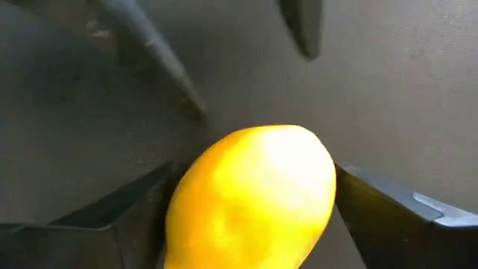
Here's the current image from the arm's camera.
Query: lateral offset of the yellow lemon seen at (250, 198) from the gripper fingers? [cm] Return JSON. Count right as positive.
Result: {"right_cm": -0.7}
